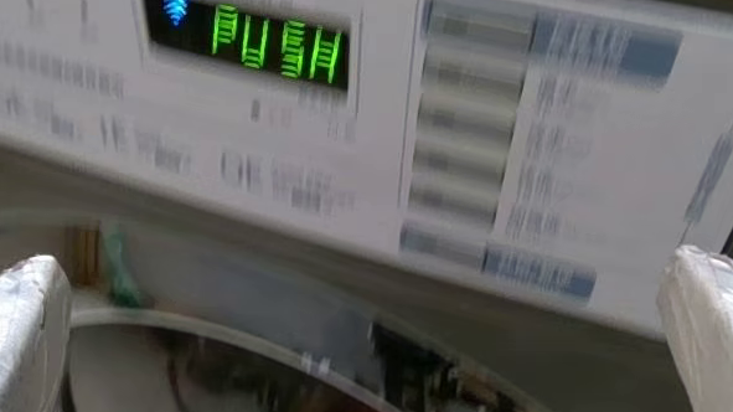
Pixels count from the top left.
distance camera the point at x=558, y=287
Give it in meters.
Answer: 0.246 m
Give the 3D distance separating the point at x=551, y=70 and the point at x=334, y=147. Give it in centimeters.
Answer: 6.8 cm
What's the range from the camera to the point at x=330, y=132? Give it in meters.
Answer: 0.236 m
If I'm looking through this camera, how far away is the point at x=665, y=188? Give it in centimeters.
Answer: 21.2 cm
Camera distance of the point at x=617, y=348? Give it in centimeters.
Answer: 25.5 cm
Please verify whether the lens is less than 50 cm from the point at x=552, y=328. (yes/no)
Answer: yes
